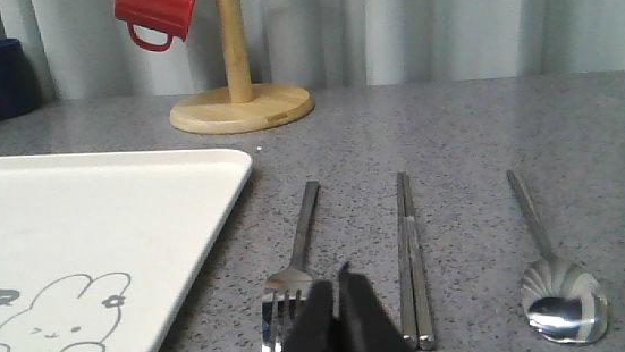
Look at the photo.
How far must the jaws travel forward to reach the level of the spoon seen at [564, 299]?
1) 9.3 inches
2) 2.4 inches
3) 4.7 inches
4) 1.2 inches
3
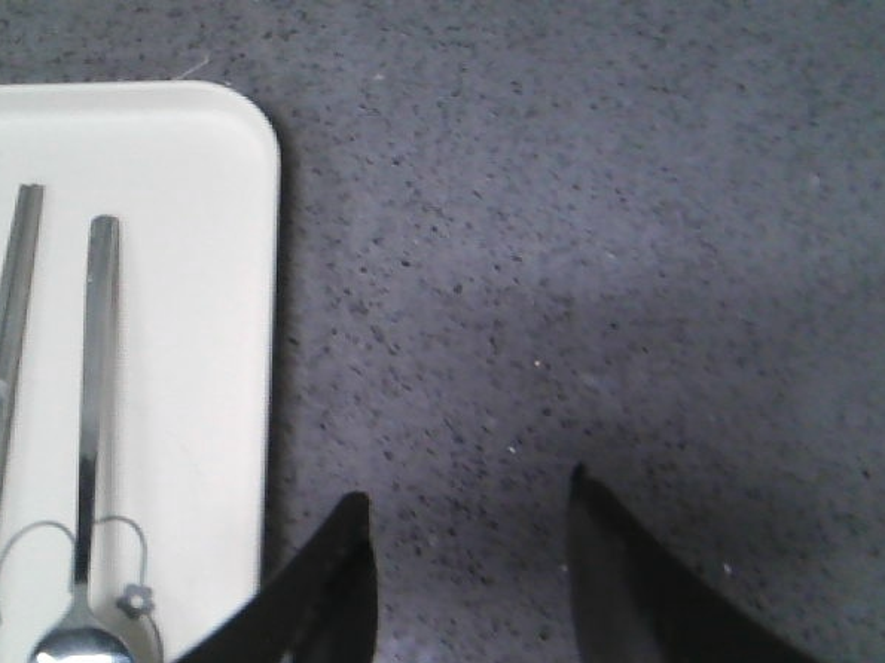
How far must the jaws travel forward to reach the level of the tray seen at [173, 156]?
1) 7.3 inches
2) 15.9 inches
1
